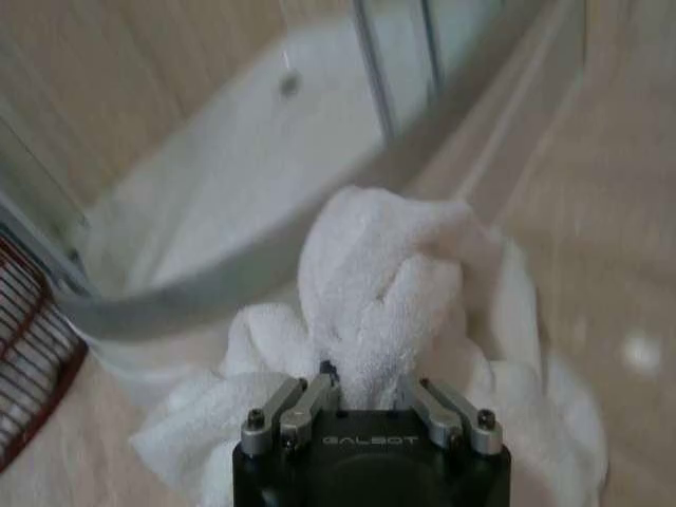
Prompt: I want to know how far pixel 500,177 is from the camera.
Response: 54.3 centimeters

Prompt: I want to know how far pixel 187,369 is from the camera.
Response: 47.0 centimeters

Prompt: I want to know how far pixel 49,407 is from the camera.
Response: 72.0 centimeters

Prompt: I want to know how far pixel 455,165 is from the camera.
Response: 47.6 centimeters

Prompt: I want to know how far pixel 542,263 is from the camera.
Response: 44.9 centimeters

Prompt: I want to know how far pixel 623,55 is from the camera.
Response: 60.8 centimeters

